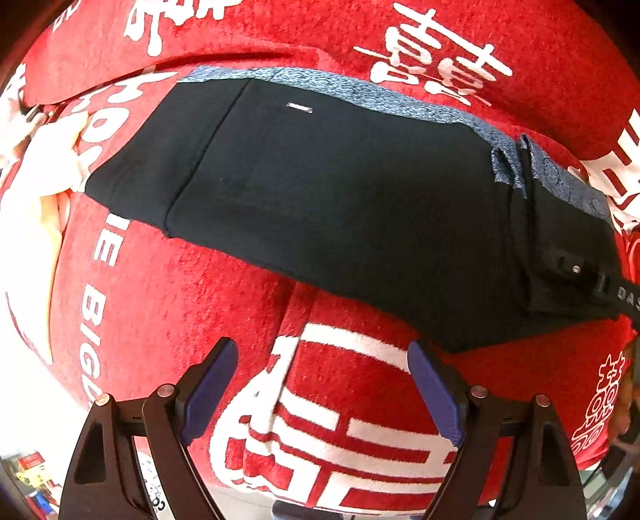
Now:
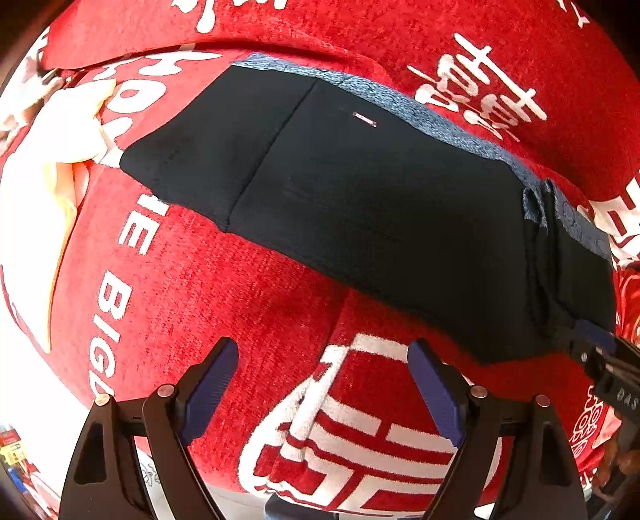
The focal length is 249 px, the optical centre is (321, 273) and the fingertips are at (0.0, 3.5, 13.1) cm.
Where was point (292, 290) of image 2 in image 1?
[235, 285]
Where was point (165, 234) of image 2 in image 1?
[127, 246]
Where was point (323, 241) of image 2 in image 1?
[256, 236]
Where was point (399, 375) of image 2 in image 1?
[353, 365]
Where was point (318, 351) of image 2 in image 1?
[268, 342]
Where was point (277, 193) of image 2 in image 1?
[210, 196]
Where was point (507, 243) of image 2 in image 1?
[474, 212]
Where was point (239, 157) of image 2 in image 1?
[176, 168]
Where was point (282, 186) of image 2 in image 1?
[215, 188]
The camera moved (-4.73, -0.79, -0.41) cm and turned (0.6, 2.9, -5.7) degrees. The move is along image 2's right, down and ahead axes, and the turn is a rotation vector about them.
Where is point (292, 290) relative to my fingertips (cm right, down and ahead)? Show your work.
Match in image 1: (235, 285)
Lens distortion: small
Corrected for the turn = (235, 285) rotated by (-0.6, -2.9, 5.7) degrees = (220, 278)
Shift in x = 220 - 292 = -72 px
Pixels from centre = 220 - 321 = -101 px
Depth = (focal length × move right - pixels from centre × move ahead) / shift = (249 × (-4.73) - (-101) × (-0.41)) / (-72) = (-1177.77 - 41.41) / (-72) = -1219.18 / (-72) = 16.9 cm
Right of the camera = (x - centre x) × depth / focal length = (292 - 321) × 16.9 / 249 = -2.0 cm
Down from the camera = (y - centre y) × depth / focal length = (290 - 273) × 16.9 / 249 = 1.2 cm
From the fingertips = (right, down, depth) - fingertips = (-2.0, 1.2, 16.9) - (0.0, 3.5, 13.1) = (-2.0, -2.3, 3.8) cm
Would closing now pinch that exact spot? no
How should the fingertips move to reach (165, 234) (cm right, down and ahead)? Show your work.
Match in image 1: (127, 246)
Lens distortion: too large to triangulate
Depth ≈ 14.7 cm
Right of the camera ≈ -10.9 cm
Down from the camera ≈ -2.7 cm
From the fingertips = (right, down, depth) - fingertips = (-10.9, -2.7, 14.7) - (0.0, 3.5, 13.1) = (-10.9, -6.2, 1.6) cm
Would closing now pinch that exact spot? no
